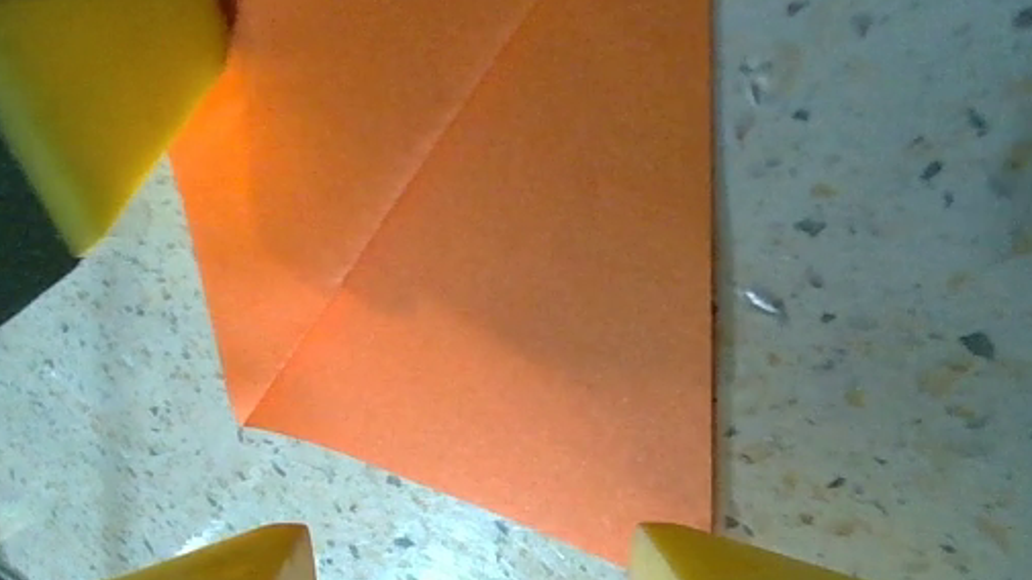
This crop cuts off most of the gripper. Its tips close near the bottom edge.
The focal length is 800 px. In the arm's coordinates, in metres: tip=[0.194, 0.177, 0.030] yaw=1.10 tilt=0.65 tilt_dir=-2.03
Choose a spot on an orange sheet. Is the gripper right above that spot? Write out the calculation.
Orange sheet: at (444, 158)
Spot straight below the gripper: (575, 456)
Error right in the image ≈ -0.021 m
Error up in the image ≈ 0.039 m
Image right, in the arm's axes = (cos(yaw), sin(yaw)) = (cos(1.10), sin(1.10)) = (0.454, 0.891)
Image up, in the arm's axes = (-sin(yaw), cos(yaw)) = (-0.891, 0.454)
Move = error right · image right + error up · image up = -0.021 · (0.454, 0.891) + 0.039 · (-0.891, 0.454) = (-0.044, -0.001) m
Goal = tip + move = (0.194, 0.177) + (-0.044, -0.001) = (0.150, 0.176) m
Length of the move = √((-0.044)² + (-0.001)²) = 0.044 m
Lined up (within 0.02 m)? 0.044 ≥ 0.02, so no
